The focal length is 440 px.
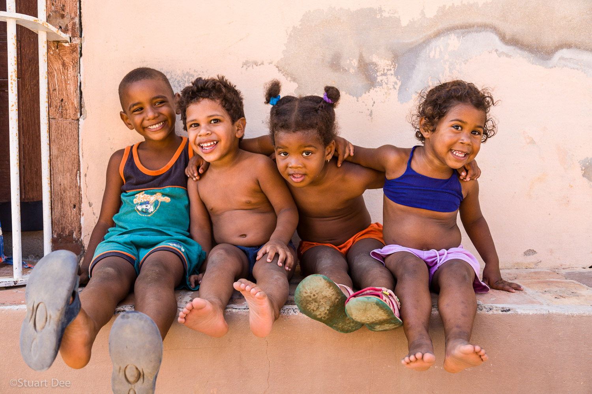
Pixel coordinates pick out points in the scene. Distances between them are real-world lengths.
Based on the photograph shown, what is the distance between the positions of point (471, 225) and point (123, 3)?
259 centimetres

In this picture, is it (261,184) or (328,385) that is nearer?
(328,385)

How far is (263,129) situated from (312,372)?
5.34 feet

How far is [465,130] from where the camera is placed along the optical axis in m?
2.18

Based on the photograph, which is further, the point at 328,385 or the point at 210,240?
the point at 210,240

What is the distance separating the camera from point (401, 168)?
2.36 metres

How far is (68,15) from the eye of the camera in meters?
2.79

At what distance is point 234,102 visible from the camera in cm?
250

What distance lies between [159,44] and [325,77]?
113 cm

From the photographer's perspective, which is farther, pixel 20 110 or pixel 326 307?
pixel 20 110

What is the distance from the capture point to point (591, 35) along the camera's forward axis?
2857 millimetres

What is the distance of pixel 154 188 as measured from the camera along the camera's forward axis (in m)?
2.62

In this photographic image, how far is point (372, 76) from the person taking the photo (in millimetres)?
2910

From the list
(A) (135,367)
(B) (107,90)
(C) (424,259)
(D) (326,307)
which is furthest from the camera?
(B) (107,90)

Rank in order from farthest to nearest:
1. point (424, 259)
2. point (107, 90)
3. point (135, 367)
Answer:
point (107, 90) > point (424, 259) > point (135, 367)

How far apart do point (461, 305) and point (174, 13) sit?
247cm

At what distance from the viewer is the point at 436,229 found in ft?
7.57

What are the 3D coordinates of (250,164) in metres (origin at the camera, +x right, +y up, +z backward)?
(-0.26, 0.19, -2.50)

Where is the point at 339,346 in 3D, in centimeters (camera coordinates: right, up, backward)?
(20, -68, -200)

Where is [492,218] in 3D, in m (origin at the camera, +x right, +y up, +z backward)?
(1.34, -0.15, -2.98)

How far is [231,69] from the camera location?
292 centimetres

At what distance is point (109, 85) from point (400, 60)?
1.93 metres

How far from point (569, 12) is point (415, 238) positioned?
191cm
